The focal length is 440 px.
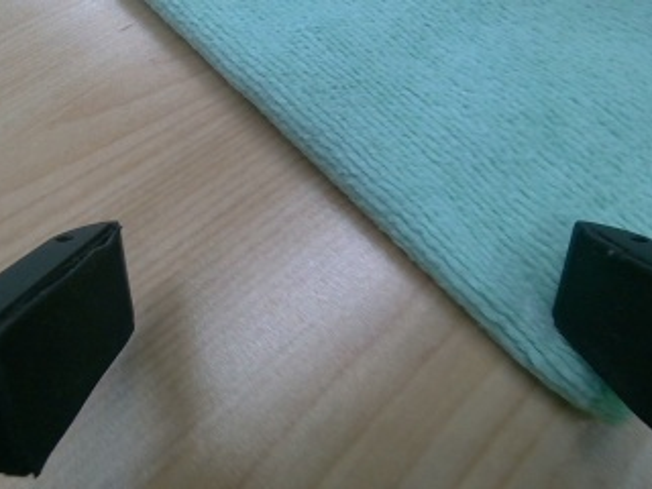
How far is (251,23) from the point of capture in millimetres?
129

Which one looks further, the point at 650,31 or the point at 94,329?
the point at 650,31

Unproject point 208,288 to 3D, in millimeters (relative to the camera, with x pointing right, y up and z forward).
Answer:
(-28, -10, 104)

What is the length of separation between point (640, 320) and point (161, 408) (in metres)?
0.091

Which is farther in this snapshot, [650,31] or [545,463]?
[650,31]

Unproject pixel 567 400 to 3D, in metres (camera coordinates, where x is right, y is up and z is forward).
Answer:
(0.050, -0.032, 0.092)

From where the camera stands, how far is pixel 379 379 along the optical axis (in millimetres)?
96

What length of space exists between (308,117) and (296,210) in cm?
2.6

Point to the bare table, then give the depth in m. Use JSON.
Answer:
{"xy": [192, 337], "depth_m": 0.100}

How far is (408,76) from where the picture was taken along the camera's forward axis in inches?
4.59

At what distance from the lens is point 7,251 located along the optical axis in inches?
4.28

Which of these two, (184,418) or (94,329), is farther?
(184,418)

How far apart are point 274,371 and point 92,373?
0.038 meters

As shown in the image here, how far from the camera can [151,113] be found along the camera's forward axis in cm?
12.5

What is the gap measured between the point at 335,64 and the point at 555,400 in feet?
0.328

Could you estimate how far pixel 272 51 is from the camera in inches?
4.90

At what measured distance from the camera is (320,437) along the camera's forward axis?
91 mm

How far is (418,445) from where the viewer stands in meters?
0.091
